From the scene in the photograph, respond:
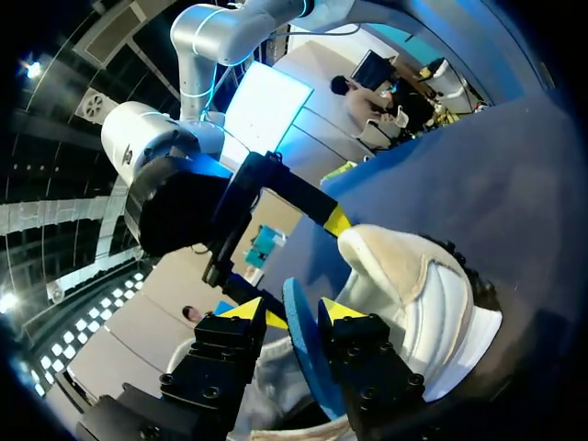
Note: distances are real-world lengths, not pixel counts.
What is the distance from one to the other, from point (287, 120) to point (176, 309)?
8.213ft

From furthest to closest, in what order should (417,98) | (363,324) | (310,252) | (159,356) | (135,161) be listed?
(417,98)
(159,356)
(310,252)
(135,161)
(363,324)

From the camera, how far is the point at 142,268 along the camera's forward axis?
4.954 metres

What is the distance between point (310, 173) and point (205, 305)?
2093 millimetres

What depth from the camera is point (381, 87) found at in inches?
68.73

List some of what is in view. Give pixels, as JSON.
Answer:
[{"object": "shoe", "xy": [413, 277]}, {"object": "blue-edged insole", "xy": [299, 345]}]

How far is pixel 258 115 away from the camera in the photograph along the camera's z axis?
5.341 ft

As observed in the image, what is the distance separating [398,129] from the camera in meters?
1.481

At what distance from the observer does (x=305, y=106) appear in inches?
67.56

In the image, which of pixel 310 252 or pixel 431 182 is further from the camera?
pixel 310 252

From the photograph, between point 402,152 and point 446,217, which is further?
point 402,152

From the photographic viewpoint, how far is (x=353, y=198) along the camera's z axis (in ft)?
1.529

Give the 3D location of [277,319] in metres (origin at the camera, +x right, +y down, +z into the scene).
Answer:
(-0.013, 0.083, 0.158)

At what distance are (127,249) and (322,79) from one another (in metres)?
6.596

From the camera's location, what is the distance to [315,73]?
1.848m

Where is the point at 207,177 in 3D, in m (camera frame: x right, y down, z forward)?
(-0.059, -0.033, 0.123)

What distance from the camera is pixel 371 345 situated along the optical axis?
64 mm

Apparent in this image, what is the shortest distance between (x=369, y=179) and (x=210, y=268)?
40.1cm
